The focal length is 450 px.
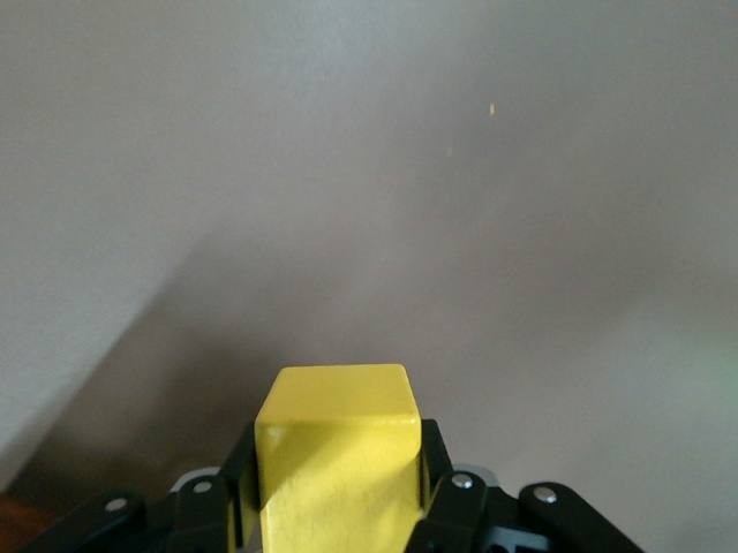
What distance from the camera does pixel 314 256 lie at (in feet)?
1.117

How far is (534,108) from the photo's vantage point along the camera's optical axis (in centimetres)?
34.0

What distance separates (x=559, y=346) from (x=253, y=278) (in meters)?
0.273

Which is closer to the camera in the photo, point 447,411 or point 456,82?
point 456,82

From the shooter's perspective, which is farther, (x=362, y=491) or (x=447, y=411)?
(x=447, y=411)

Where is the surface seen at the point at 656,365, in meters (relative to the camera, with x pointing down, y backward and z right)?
(0.084, -0.424, 0.273)

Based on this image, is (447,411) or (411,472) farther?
(447,411)

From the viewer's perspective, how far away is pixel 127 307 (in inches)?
12.84

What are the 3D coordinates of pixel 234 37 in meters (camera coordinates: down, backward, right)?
(-0.160, -0.293, -0.091)

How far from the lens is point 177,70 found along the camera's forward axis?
0.960ft

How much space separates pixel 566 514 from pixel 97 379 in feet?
1.137

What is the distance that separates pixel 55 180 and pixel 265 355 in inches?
7.45

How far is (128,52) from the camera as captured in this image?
0.936 ft

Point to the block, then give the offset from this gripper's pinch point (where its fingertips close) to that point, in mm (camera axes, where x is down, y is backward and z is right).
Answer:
(336, 472), offset (-3, 34, 0)

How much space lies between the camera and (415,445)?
5.16 inches

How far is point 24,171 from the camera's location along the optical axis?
292 mm

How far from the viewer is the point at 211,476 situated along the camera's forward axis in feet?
0.386

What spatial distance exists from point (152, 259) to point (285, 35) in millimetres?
182
